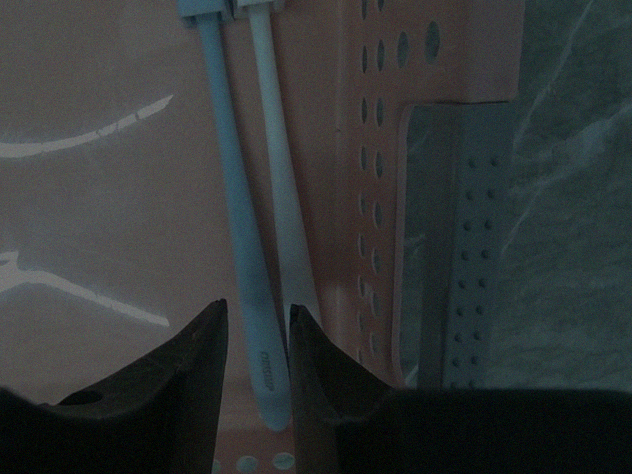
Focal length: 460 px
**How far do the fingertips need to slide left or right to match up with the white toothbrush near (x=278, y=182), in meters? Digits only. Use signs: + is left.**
-0.007

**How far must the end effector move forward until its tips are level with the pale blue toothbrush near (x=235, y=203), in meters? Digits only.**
0.039

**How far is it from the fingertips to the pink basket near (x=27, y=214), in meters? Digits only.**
0.093

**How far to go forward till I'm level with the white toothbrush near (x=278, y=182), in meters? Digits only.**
0.044

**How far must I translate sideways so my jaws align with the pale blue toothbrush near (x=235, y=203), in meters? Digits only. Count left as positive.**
0.008

